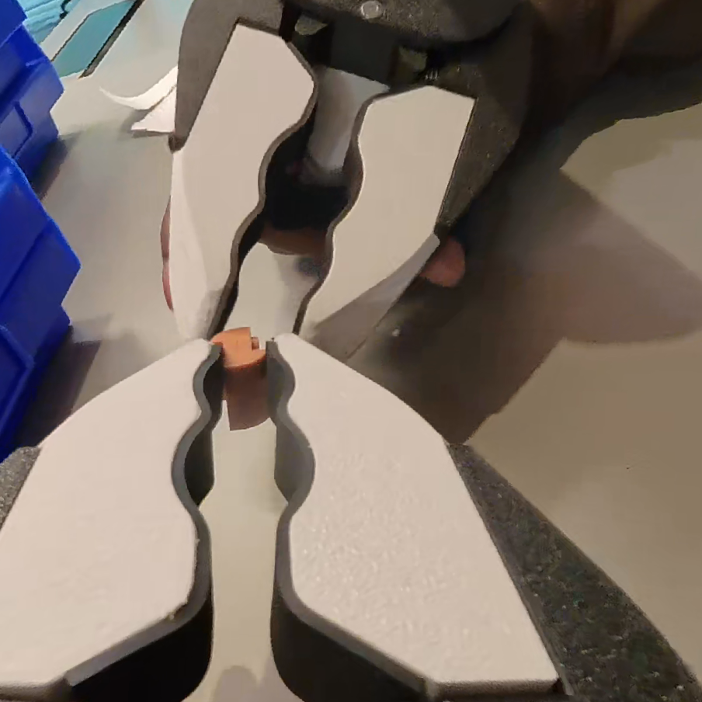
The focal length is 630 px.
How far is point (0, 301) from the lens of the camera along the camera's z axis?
21.7cm

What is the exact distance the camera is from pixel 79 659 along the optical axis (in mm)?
59

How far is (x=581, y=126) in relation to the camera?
29.6 centimetres

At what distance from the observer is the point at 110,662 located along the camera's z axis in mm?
60

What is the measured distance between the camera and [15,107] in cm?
38.5

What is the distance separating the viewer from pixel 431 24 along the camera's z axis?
177 millimetres

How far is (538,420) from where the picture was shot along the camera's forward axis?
0.197 m

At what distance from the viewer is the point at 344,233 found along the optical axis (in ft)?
0.525

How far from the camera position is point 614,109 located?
0.983ft
